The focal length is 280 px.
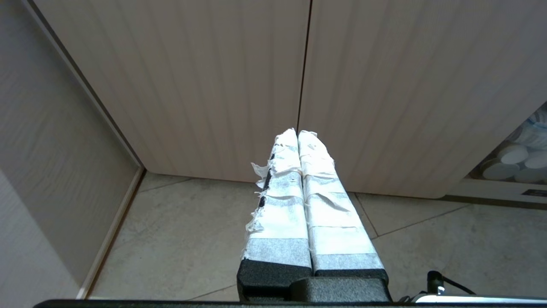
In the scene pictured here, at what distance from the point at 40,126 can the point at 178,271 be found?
1.420 ft

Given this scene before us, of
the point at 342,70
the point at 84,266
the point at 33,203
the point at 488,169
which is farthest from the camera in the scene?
the point at 488,169

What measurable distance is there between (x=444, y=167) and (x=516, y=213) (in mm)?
367

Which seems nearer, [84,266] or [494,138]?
[494,138]

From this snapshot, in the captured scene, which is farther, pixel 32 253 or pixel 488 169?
pixel 488 169

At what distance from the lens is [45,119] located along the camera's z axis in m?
0.516

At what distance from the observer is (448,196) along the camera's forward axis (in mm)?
819

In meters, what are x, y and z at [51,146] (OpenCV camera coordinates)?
(-0.418, -0.016, 0.535)

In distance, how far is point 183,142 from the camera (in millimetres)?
677

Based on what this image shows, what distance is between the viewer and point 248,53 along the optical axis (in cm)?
45.6

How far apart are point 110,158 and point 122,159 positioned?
0.164 feet

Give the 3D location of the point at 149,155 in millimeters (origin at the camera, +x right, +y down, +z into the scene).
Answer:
(-321, 1, 742)

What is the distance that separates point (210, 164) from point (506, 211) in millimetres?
851

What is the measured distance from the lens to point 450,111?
0.507m

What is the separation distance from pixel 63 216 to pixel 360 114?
63.3cm

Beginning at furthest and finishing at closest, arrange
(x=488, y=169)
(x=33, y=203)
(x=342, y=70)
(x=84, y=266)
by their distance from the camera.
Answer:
1. (x=488, y=169)
2. (x=84, y=266)
3. (x=33, y=203)
4. (x=342, y=70)

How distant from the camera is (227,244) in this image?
0.745m

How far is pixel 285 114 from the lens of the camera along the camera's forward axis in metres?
0.563

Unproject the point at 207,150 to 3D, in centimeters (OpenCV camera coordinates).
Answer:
(-15.7, -1.1, 69.4)

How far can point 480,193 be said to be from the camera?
2.533ft

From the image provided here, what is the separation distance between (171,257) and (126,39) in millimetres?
522

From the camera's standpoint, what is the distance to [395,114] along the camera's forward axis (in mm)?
529

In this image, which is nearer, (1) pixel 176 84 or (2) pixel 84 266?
(1) pixel 176 84
